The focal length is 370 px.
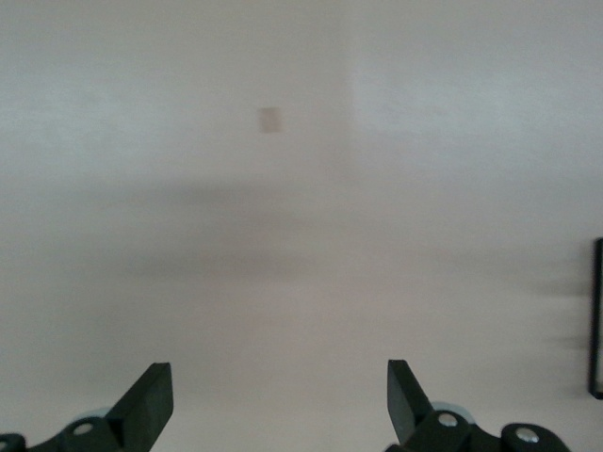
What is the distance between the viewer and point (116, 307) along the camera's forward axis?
0.514m

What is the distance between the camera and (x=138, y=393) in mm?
124

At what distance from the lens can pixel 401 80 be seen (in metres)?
0.424

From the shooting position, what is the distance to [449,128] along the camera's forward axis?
0.433 m

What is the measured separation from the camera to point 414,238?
0.465 meters

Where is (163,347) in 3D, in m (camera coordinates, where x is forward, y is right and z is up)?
(0.523, -0.203, -0.170)

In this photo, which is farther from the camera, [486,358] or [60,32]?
[486,358]

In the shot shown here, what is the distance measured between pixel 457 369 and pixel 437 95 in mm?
364

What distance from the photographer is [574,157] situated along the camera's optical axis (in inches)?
17.00

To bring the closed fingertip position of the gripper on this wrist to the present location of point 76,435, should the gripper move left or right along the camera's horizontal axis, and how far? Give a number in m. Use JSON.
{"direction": "left", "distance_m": 0.053}

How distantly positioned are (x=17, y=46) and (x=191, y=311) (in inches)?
15.48

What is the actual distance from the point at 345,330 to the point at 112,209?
35.2 cm

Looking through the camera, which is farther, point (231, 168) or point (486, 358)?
point (486, 358)

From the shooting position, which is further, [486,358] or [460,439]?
[486,358]

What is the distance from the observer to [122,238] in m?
0.490

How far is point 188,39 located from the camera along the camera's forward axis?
429mm

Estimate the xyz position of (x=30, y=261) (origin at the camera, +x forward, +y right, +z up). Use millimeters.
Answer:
(505, -383, -44)

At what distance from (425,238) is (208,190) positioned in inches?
11.15

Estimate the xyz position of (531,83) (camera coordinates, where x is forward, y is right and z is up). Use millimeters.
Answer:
(416, 262, 169)

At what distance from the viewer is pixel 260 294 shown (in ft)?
1.625

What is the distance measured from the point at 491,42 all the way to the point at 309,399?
1.691 ft

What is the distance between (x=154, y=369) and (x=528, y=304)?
1.595 ft

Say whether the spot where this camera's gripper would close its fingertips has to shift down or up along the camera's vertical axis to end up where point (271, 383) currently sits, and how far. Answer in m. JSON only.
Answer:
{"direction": "down", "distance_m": 0.159}

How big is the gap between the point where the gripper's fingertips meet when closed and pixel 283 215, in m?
0.316

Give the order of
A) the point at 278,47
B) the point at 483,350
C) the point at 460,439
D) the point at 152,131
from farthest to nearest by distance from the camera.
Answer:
the point at 483,350, the point at 152,131, the point at 278,47, the point at 460,439

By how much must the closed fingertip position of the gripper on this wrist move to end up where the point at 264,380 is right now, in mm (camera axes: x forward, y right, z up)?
(361, -48, -155)

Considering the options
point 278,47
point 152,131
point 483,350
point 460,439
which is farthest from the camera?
point 483,350
